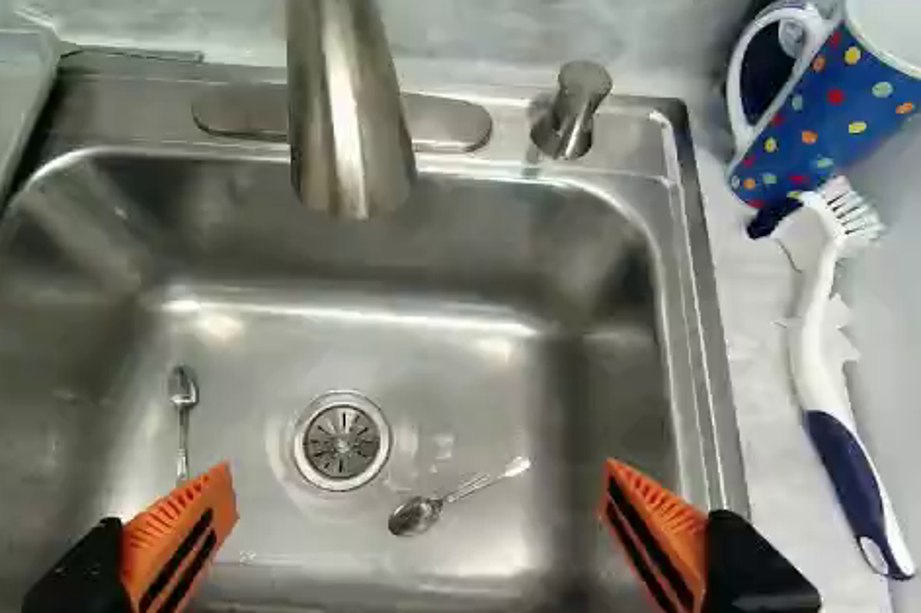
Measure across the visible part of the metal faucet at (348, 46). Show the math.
Actual span ~ 3.8 cm
Opposite edges: (288, 51), (387, 44)
Span in pixels = sqrt((387 - 288)**2 + (51 - 44)**2) = 99 px
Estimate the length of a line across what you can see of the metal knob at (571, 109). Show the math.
Actual span ~ 3.8 cm
Opposite edges: (552, 100), (594, 120)
Span in pixels = sqrt((594 - 552)**2 + (120 - 100)**2) = 47 px
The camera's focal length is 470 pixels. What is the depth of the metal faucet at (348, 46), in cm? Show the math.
Distance from the camera = focal length * actual span / span in pixels = 470 * 3.8 / 99 = 18.0 cm
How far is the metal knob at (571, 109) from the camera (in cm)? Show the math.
Distance from the camera = focal length * actual span / span in pixels = 470 * 3.8 / 47 = 38.0 cm
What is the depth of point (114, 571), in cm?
11.9
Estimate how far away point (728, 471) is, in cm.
32.9
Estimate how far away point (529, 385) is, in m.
0.544
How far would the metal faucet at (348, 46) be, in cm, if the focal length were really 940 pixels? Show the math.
Distance from the camera = focal length * actual span / span in pixels = 940 * 3.8 / 99 = 36.1 cm
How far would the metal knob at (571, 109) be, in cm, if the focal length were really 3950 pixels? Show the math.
Distance from the camera = focal length * actual span / span in pixels = 3950 * 3.8 / 47 = 319.4 cm
